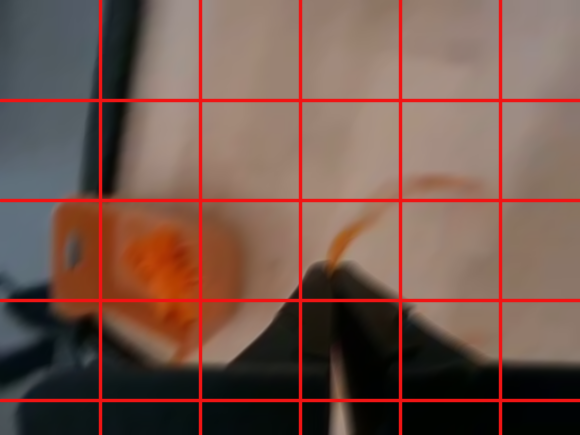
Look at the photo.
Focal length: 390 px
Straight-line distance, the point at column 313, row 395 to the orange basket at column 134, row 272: 33.3 centimeters.
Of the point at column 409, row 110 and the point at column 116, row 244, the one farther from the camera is the point at column 116, row 244.
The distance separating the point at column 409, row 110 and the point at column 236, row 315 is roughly 19.8 centimeters.
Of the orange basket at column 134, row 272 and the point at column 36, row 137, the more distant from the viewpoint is the point at column 36, row 137.
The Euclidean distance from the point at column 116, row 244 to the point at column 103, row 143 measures 9.1 centimeters.
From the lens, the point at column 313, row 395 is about 3.5 centimeters away.
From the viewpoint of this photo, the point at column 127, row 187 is 35.2 centimeters away.
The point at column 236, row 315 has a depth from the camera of 31.1 centimeters.
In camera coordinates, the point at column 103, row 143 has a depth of 33.3 centimeters.
